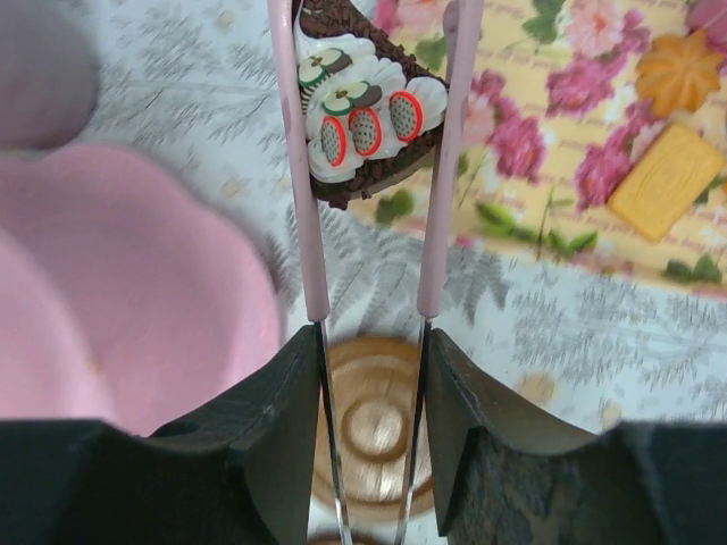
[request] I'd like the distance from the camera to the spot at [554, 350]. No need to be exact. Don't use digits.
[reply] two hundred seventy-three millimetres
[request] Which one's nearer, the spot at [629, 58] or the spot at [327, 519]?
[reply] the spot at [629, 58]
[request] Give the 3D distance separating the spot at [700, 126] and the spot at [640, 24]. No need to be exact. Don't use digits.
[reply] sixty-two millimetres
